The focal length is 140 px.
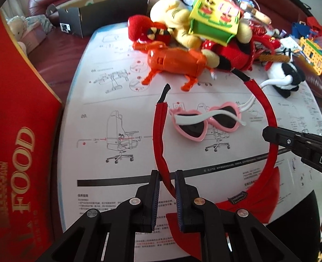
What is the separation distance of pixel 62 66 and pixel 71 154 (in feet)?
0.851

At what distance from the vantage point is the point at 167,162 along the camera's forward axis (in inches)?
7.14

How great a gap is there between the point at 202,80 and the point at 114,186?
0.230 metres

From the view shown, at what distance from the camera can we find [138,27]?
0.228m

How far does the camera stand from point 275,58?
202mm

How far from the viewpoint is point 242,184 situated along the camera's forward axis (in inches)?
6.63

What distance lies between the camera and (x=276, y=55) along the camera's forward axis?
0.200 metres

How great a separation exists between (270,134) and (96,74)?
1.001ft

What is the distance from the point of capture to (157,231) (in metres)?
0.143

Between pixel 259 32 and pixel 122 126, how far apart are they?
43.3 cm

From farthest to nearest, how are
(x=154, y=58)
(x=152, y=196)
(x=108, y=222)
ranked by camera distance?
1. (x=154, y=58)
2. (x=152, y=196)
3. (x=108, y=222)

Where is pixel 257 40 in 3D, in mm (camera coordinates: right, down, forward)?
(263, -260, 266)

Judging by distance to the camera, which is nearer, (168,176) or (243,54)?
(168,176)

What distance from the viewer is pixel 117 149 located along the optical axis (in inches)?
7.32

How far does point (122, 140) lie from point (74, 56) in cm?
30.6

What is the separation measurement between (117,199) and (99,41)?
38.4 cm

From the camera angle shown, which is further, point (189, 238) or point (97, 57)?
point (97, 57)

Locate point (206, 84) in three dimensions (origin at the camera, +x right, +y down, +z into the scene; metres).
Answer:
(0.082, -0.086, 0.241)

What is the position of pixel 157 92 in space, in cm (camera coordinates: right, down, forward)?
(-0.5, -6.4, 22.9)

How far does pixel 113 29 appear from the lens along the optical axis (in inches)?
13.27

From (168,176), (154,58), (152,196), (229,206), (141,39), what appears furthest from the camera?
(141,39)

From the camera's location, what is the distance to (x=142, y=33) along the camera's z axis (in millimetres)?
241

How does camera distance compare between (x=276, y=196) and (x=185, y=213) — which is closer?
(x=185, y=213)
